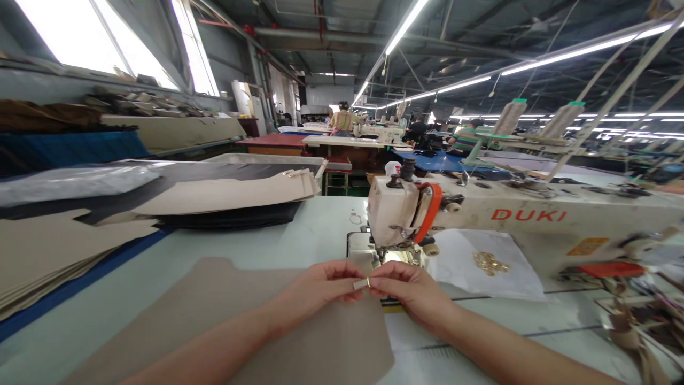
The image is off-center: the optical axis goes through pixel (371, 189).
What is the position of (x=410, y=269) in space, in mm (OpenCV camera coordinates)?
(56, 152, 245)

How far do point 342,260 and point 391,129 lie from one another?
2073 mm

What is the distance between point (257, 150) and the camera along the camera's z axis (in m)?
1.654

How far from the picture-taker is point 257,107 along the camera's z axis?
5.201 metres

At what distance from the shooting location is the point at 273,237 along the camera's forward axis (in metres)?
0.369

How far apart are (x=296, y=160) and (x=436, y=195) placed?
5.421ft

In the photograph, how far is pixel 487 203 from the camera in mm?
213

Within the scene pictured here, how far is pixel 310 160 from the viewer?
5.203ft

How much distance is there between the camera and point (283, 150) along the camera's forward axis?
169.6 cm

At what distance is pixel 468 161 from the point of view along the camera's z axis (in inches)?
56.43

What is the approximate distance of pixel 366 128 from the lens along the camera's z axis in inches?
78.78

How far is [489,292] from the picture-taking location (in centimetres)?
26.8

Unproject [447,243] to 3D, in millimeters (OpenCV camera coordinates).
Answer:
(172, 162, 391)

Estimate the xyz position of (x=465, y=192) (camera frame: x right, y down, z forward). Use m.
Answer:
(0.116, 0.004, 0.213)
